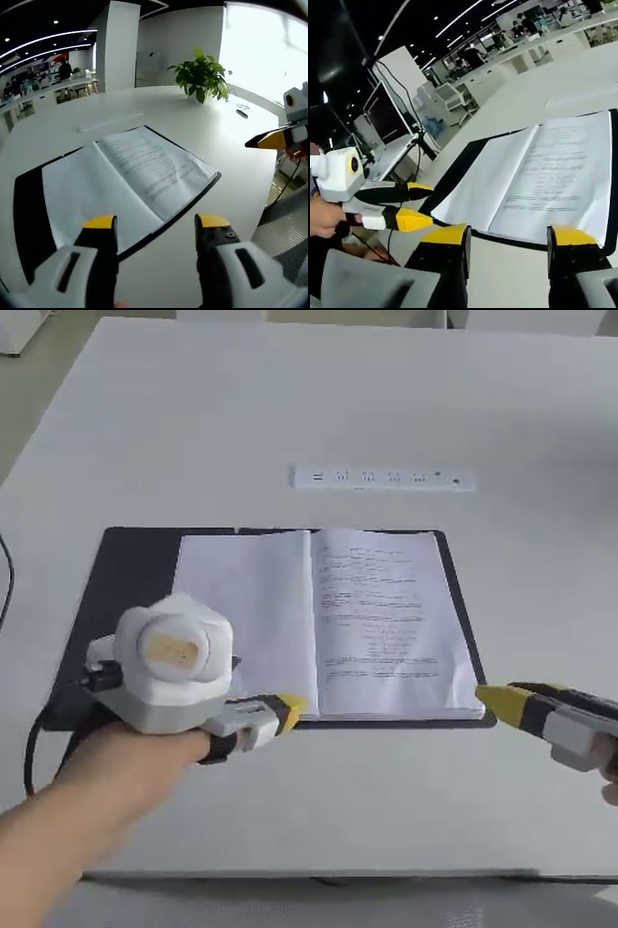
Out of the spot at pixel 350,214 and the folder near 543,167, which one is the farther away?
1) the folder near 543,167
2) the spot at pixel 350,214

1

Find the distance between the spot at pixel 352,186 and the camera.
1) 9.6 inches
2) 5.5 inches

1

Tell which is farther away: the spot at pixel 581,205 or the spot at pixel 424,56.
1) the spot at pixel 424,56
2) the spot at pixel 581,205

1

Please give distance of the folder near 543,167 from the spot at pixel 464,103.
1) 262.9 inches
2) 83.9 inches
3) 122.7 inches
4) 179.6 inches

3

